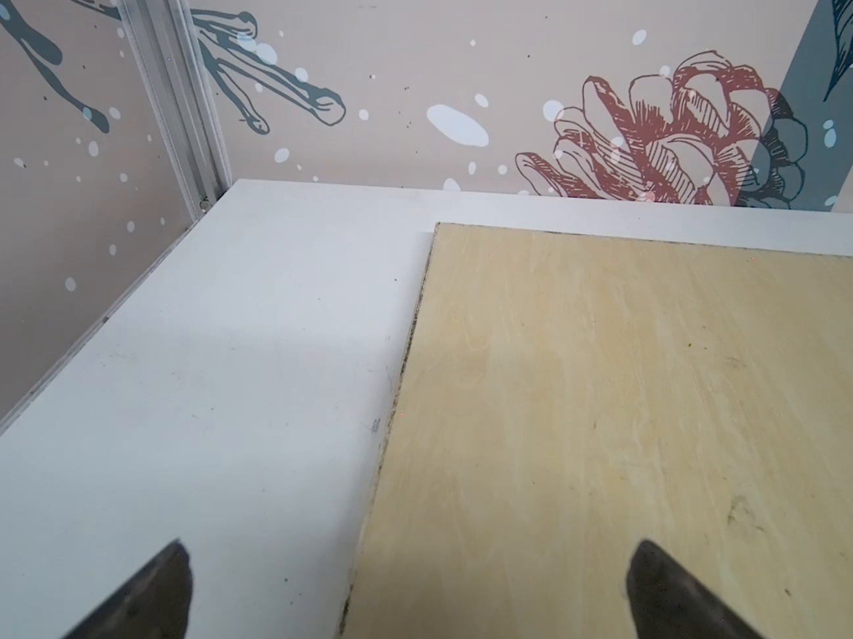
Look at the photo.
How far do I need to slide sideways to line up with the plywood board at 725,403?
Right 157 millimeters.
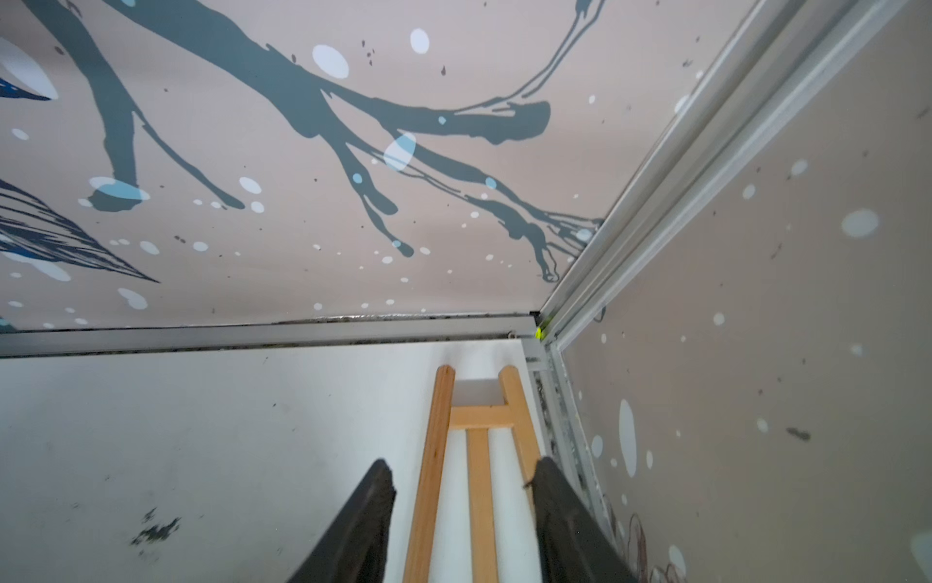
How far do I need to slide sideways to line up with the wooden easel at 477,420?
Right 12 millimeters.
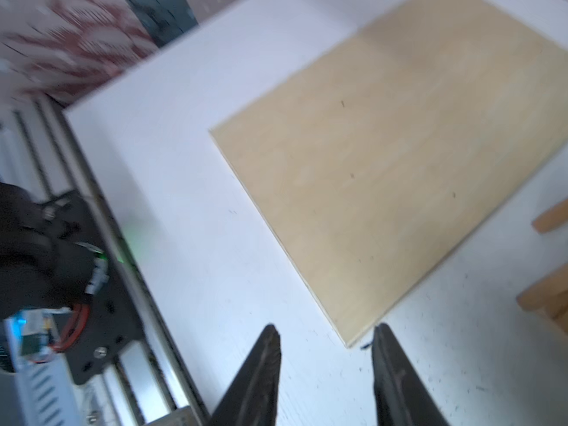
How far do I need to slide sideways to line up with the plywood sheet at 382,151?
Right 66 millimeters.
